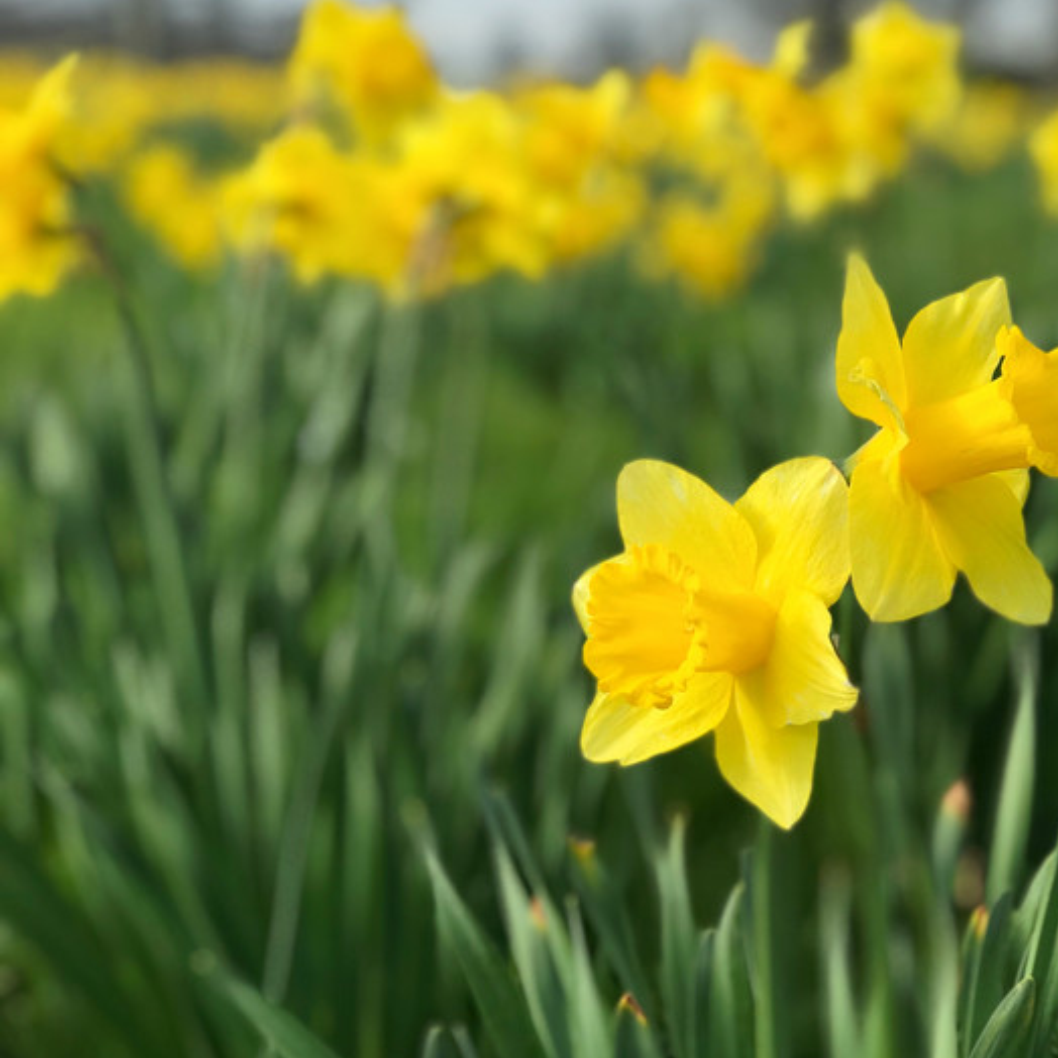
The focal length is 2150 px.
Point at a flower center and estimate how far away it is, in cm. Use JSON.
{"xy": [667, 626], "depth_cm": 54.2}
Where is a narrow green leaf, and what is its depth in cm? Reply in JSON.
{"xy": [503, 1012], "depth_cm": 63.2}
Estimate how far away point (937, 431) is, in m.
0.526
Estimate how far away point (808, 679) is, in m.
0.524
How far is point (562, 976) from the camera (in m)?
0.688
